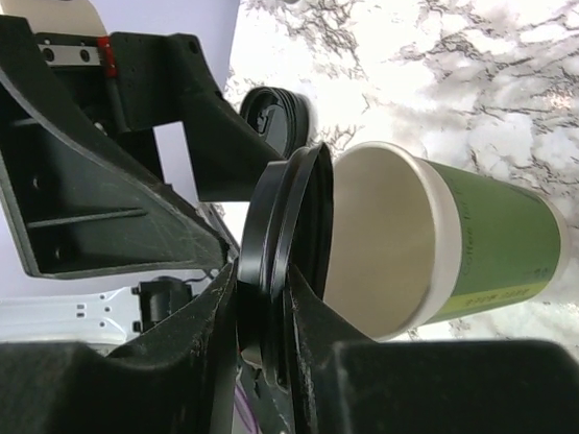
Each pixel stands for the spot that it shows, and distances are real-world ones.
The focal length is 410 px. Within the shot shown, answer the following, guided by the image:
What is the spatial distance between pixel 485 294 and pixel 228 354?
0.370ft

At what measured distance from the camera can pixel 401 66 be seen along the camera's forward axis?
0.322 meters

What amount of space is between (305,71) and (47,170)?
348mm

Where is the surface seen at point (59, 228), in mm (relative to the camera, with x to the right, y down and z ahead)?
(-96, 5, 167)

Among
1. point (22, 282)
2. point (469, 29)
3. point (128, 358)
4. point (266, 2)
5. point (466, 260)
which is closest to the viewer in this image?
point (128, 358)

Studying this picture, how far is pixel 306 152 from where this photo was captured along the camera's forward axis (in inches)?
5.49

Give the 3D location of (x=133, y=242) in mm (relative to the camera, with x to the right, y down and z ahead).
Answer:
(-62, 10, 160)

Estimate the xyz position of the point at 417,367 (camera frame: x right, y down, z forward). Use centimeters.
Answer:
(1.0, 1.2, 3.3)

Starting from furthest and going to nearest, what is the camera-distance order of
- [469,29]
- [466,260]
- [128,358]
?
[469,29]
[466,260]
[128,358]

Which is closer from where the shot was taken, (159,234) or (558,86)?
(159,234)

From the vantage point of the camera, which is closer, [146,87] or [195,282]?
[146,87]

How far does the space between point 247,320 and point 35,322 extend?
0.432 m

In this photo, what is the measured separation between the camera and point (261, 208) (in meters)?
0.125

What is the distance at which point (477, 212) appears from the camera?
164 mm

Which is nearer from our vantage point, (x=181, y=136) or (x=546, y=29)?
(x=546, y=29)

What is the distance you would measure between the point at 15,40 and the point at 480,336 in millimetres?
278

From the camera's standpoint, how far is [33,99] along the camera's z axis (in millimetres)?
142

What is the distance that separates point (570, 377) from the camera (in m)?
0.032

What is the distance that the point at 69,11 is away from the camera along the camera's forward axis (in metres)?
0.197

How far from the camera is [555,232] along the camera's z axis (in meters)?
0.203

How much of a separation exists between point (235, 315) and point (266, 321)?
1.5 cm

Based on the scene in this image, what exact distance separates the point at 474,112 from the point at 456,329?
140mm

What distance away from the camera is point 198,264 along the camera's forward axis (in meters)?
0.152
